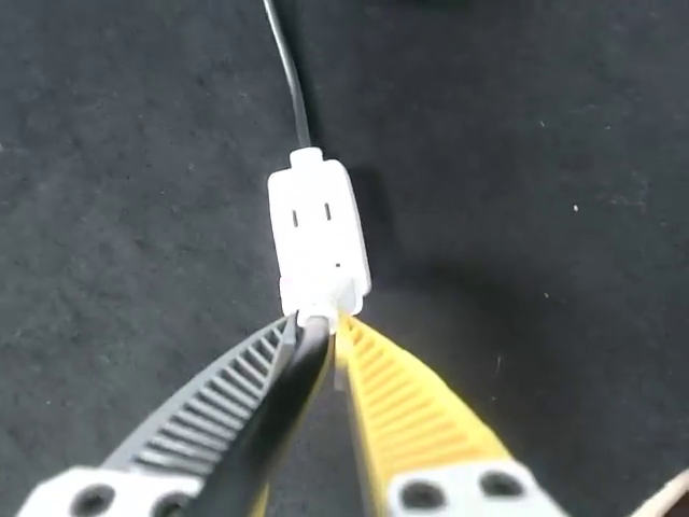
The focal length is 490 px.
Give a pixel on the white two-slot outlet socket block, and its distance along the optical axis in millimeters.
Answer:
[318,226], 161 millimeters

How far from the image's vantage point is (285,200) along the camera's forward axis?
16.5 cm

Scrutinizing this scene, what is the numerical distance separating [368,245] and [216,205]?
65 mm

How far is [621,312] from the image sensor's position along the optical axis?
0.593 feet

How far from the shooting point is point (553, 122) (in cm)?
18.3

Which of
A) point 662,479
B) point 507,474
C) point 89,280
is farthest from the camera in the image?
point 89,280

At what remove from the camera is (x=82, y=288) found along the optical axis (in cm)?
21.0

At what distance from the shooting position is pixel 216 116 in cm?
20.1

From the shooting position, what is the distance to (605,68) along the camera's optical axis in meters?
0.181

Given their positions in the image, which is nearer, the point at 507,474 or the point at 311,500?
the point at 507,474

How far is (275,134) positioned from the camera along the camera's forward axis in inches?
7.79

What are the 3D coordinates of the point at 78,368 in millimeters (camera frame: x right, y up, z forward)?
(-109, -50, 211)

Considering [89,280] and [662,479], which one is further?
[89,280]

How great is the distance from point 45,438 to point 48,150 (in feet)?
0.410

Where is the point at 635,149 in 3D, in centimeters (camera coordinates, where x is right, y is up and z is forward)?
(11.1, 3.8, 18.0)

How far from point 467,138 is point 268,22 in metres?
0.093

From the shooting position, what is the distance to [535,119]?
0.605 ft

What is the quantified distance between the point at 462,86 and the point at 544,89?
1.18 inches
